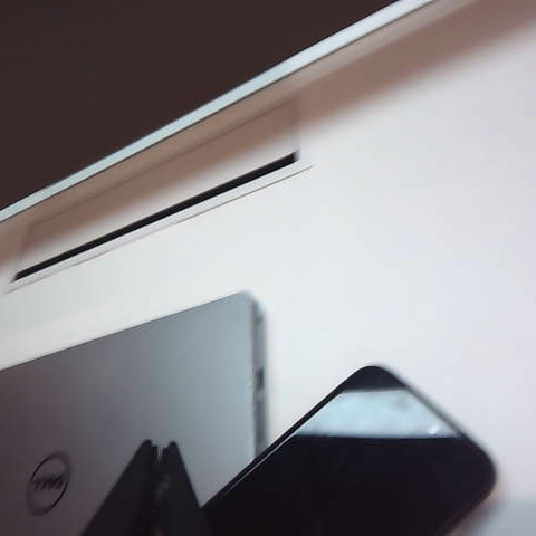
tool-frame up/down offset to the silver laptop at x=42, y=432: down by 22.9 cm
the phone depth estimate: 24.4 cm
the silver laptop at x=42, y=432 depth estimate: 38.8 cm
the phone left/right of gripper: right
